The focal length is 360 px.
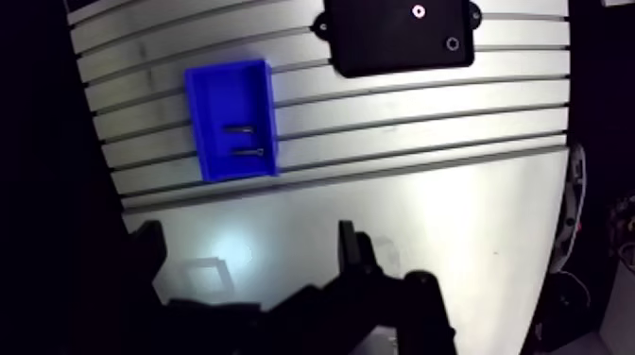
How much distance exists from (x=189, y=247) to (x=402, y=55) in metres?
0.458

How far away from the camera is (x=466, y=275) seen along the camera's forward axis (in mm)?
630

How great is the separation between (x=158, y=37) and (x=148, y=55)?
3.0 cm

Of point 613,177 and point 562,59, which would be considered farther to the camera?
point 613,177

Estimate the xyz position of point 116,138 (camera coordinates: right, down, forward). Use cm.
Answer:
(-32.0, -8.0, 52.3)

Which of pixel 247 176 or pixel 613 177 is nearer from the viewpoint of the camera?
pixel 247 176

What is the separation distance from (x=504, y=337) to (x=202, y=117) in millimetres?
796

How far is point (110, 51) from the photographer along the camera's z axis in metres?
0.457

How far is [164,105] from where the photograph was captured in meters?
0.498

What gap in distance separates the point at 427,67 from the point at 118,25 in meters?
0.455

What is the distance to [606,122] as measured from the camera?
1406 mm

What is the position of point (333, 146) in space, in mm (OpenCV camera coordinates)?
(28, -60, 532)

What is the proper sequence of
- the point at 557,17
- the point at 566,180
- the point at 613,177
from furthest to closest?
the point at 613,177 → the point at 566,180 → the point at 557,17

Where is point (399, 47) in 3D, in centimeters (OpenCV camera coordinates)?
(11.8, -19.4, 46.6)

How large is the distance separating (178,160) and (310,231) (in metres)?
0.238

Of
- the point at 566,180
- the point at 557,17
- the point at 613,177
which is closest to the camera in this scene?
the point at 557,17

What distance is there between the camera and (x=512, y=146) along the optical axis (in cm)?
53.5

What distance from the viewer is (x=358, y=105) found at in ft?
1.658

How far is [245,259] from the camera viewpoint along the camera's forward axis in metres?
0.601

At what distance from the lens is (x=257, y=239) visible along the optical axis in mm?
585

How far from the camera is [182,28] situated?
45.1 cm

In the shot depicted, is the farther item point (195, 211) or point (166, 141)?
point (195, 211)

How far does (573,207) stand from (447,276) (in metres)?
0.284
